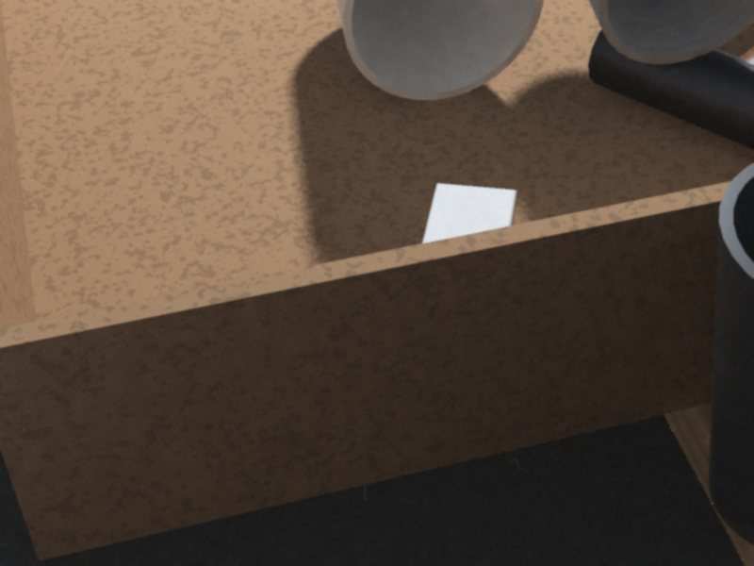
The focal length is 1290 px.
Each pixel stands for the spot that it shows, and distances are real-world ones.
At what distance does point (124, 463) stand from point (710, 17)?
0.855ft

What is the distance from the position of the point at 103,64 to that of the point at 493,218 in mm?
200

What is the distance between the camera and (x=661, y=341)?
0.342 metres

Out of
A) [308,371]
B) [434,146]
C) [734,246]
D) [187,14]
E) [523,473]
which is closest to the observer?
[734,246]

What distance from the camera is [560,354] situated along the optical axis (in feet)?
1.097

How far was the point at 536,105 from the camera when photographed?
18.65 inches

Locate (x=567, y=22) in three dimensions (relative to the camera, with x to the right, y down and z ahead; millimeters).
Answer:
(76, -104, 517)

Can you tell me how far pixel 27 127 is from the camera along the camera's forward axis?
1.552ft

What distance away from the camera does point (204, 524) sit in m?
0.339

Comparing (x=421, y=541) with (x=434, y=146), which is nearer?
(x=421, y=541)

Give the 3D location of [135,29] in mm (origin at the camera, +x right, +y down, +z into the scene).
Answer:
(-98, -103, 523)

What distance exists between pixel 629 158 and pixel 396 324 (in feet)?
0.551

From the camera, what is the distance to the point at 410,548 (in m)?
0.331

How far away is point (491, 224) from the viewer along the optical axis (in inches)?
14.79

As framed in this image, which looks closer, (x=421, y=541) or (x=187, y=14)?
(x=421, y=541)

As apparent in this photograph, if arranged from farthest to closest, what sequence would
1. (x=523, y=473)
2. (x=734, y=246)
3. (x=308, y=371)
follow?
(x=523, y=473)
(x=308, y=371)
(x=734, y=246)

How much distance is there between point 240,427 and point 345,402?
27mm

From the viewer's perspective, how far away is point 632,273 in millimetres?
322

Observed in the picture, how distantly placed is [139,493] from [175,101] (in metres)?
0.199

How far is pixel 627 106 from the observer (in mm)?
471

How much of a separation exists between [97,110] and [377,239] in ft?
0.427

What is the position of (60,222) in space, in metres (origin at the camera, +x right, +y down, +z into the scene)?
(-0.106, -0.020, 0.431)
